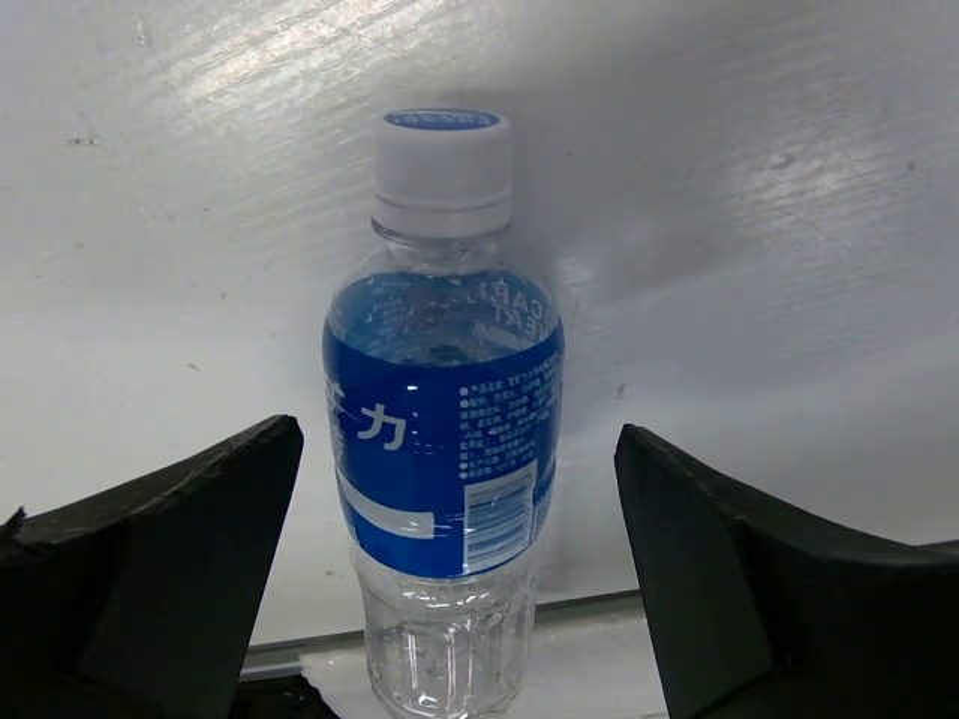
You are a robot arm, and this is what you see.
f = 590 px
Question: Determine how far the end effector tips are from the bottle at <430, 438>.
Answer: around 0.022 m

